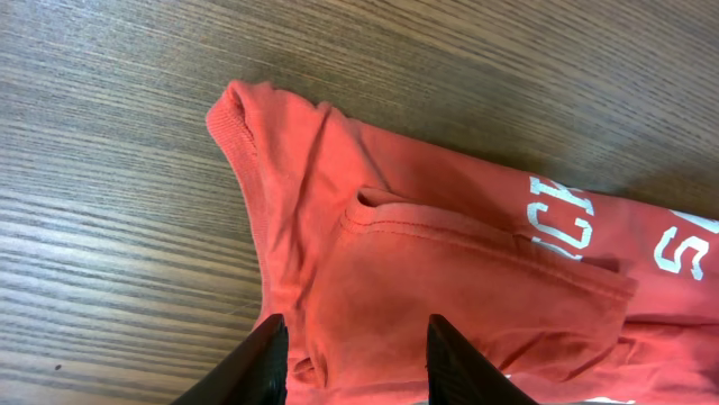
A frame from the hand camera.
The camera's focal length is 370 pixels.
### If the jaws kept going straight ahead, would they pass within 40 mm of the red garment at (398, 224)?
Yes

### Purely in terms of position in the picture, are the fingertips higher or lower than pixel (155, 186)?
Lower

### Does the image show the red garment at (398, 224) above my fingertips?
Yes

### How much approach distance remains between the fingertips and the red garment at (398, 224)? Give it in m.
0.079 m

